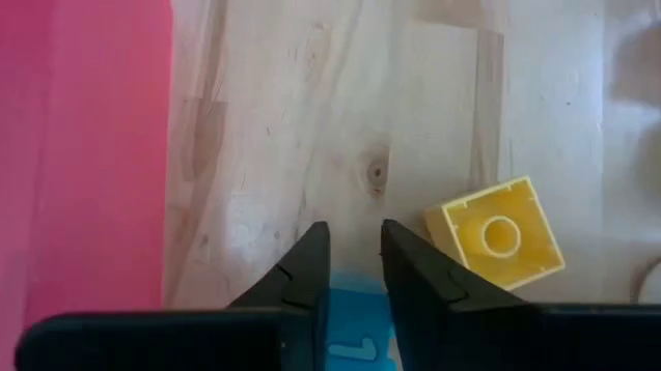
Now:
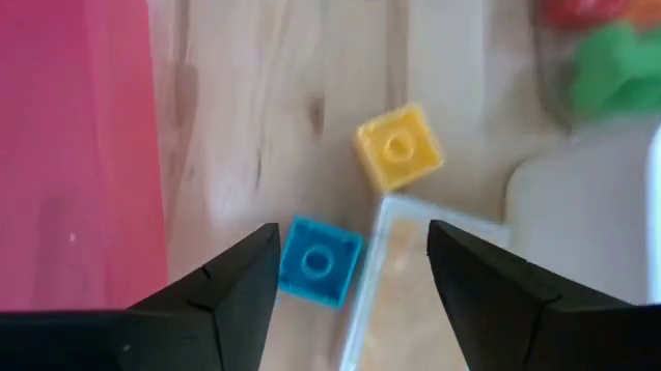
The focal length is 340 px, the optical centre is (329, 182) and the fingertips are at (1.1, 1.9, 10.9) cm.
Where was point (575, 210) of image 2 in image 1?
out of view
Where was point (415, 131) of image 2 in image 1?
[525, 216]
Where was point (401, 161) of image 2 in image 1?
[501, 256]
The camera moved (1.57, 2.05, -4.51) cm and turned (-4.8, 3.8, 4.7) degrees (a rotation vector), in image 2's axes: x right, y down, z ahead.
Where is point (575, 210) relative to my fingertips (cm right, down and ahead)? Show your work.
Same point in image 1: out of view, so can't triangulate
Depth ≈ 12.7 cm
Right of the camera = (x - centre x) × depth / focal length = (575 - 329) × 12.7 / 340 = 9.2 cm
Down from the camera = (y - centre y) × depth / focal length = (210 - 182) × 12.7 / 340 = 1.0 cm
From the fingertips = (right, down, depth) - fingertips = (9.2, 1.0, 12.7) - (1.1, 1.9, 10.9) = (8.1, -0.9, 1.8) cm
If I closed now, would that point be between the fingertips? no
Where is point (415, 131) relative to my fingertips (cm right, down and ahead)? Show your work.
Same point in image 1: (525, 216)
Lens distortion: small
Corrected for the turn = (525, 216) rotated by (4.8, -3.8, -4.7) degrees = (496, 172)
Disparity in x = 496 - 415 = 81 px
Pixels from centre = 496 - 329 = 167 px
Depth = (focal length × move right - pixels from centre × move ahead) / disparity = (340 × 1.57 - 167 × (-4.51)) / 81 = (533.8 - (-753.17)) / 81 = 1286.97 / 81 = 15.9 cm
Right of the camera = (x - centre x) × depth / focal length = (415 - 329) × 15.9 / 340 = 4.0 cm
Down from the camera = (y - centre y) × depth / focal length = (131 - 182) × 15.9 / 340 = -2.4 cm
From the fingertips = (right, down, depth) - fingertips = (4.0, -2.4, 15.9) - (1.1, 1.9, 10.9) = (2.9, -4.3, 5.0) cm
If I closed now, would that point be between the fingertips? no
